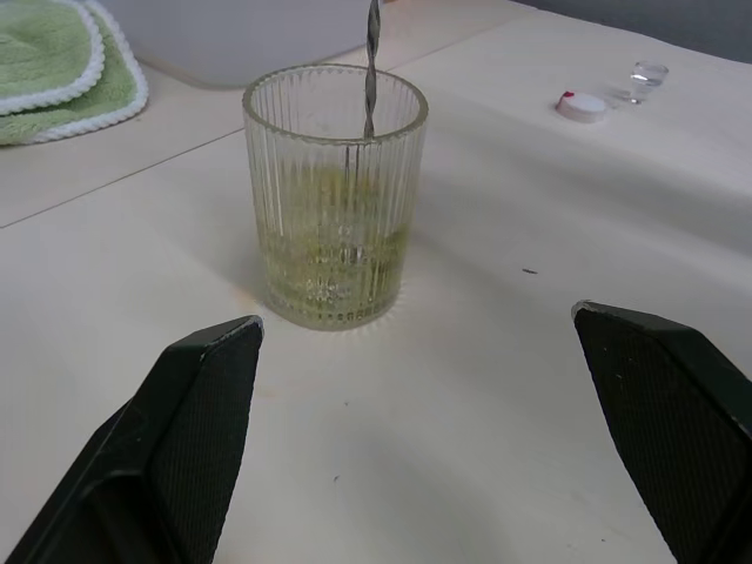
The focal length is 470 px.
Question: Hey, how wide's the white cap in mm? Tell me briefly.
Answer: Just about 39 mm.

